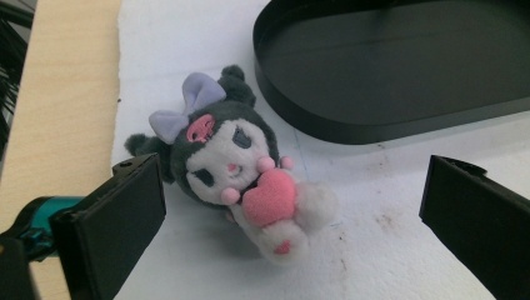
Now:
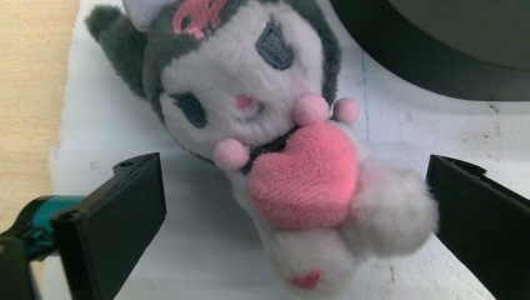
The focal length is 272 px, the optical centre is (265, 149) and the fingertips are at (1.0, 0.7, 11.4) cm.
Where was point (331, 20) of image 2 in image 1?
[273, 118]
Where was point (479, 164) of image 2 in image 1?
[380, 182]
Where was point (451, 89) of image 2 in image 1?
[351, 140]
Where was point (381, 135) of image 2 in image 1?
[316, 177]
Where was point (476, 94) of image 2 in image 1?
[367, 139]
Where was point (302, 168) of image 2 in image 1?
[266, 190]
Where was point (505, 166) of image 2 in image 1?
[396, 180]
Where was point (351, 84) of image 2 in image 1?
[291, 149]
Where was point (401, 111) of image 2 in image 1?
[326, 160]
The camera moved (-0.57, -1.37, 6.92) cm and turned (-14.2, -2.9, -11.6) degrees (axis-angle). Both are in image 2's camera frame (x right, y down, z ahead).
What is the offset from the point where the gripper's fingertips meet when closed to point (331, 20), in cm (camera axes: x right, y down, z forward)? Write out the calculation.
Same point in image 1: (273, 118)
Lens distortion: small
Corrected for the turn = (273, 118) rotated by (14.2, 2.9, 11.6) degrees = (301, 50)
Disparity in x = 301 − 331 = -30 px
Pixels from centre = 301 − 265 = 36 px
Depth = (focal length × move right − pixels from centre × move ahead) ÷ disparity = (272 × (-0.57) − 36 × 6.92) ÷ (-30) = (-155.04 − 249.12) ÷ (-30) = -404.16 ÷ (-30) = 13.5 cm
Right of the camera = (x − centre x) × depth ÷ focal length = (331 − 265) × 13.5 ÷ 272 = 3.3 cm
Down from the camera = (y − centre y) × depth ÷ focal length = (20 − 149) × 13.5 ÷ 272 = -6.4 cm
Offset = (right, down, depth) − fingertips = (3.3, -6.4, 13.5) − (1.0, 0.7, 11.4) = (2.3, -7.1, 2.1) cm
Is that point where the fingertips would close? no
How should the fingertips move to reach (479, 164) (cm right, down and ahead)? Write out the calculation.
Same point in image 1: (380, 182)
Lens distortion: small
Corrected for the turn = (380, 182) rotated by (14.2, 2.9, 11.6) degrees = (393, 139)
Disparity in x = 393 − 479 = -86 px
Pixels from centre = 393 − 265 = 128 px
Depth = (focal length × move right − pixels from centre × move ahead) ÷ disparity = (272 × (-0.57) − 128 × 6.92) ÷ (-86) = (-155.04 − 885.76) ÷ (-86) = -1040.8 ÷ (-86) = 12.1 cm
Right of the camera = (x − centre x) × depth ÷ focal length = (479 − 265) × 12.1 ÷ 272 = 9.5 cm
Down from the camera = (y − centre y) × depth ÷ focal length = (164 − 149) × 12.1 ÷ 272 = 0.7 cm
Offset = (right, down, depth) − fingertips = (9.5, 0.7, 12.1) − (1.0, 0.7, 11.4) = (8.5, 0.0, 0.7) cm
Is that point where the fingertips would close? no
